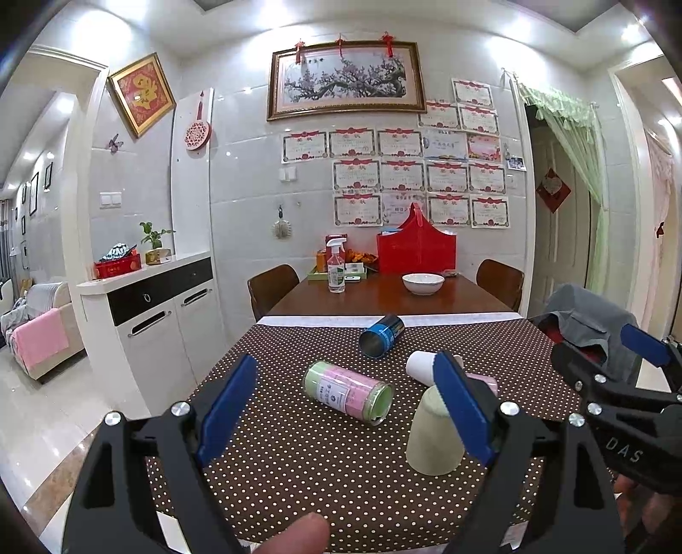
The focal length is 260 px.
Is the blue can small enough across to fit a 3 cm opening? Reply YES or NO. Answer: NO
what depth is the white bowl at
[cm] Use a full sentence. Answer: The camera depth at the white bowl is 93.8 cm.
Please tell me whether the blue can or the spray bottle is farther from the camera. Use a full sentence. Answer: In this photo, of the blue can and the spray bottle, the more distant one is the spray bottle.
